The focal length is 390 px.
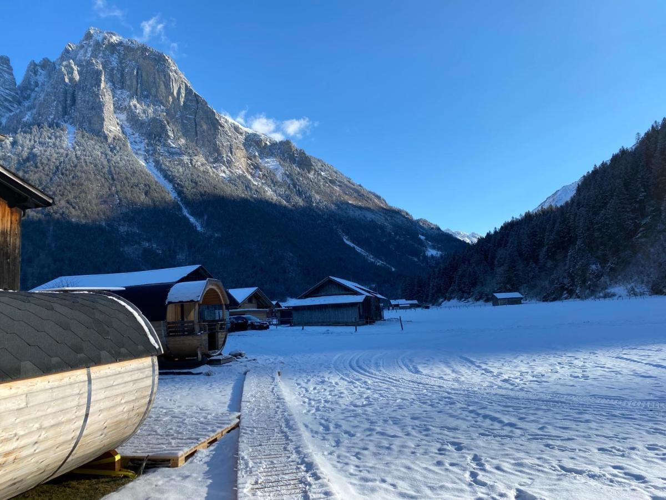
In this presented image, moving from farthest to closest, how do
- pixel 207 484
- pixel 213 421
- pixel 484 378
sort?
pixel 484 378
pixel 213 421
pixel 207 484

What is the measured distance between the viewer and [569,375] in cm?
1097

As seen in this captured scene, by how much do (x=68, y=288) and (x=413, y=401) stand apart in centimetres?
756

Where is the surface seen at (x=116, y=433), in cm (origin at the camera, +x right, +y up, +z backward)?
(-278, -236, -507)

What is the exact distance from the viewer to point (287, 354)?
19484mm

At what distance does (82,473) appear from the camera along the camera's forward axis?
541cm

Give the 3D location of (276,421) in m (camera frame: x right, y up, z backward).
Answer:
(-1.07, -3.27, -7.52)

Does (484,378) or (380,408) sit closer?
(380,408)

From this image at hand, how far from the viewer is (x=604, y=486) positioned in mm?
4320

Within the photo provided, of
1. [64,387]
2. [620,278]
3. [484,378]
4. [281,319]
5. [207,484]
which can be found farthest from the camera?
[620,278]

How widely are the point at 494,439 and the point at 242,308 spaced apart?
3971 centimetres

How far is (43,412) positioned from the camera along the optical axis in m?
3.72

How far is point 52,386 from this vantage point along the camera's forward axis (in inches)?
150

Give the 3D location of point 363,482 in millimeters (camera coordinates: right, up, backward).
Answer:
(367, -2816, -4777)

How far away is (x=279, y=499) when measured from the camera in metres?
4.29

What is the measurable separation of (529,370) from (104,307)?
463 inches

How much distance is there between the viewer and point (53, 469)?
417cm

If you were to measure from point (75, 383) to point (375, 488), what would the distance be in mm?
3511

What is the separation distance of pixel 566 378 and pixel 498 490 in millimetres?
7758

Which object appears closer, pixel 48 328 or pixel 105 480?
pixel 48 328

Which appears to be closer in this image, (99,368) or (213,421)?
(99,368)

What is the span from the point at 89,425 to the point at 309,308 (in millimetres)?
39614

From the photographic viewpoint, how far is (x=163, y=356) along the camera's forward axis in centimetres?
1672
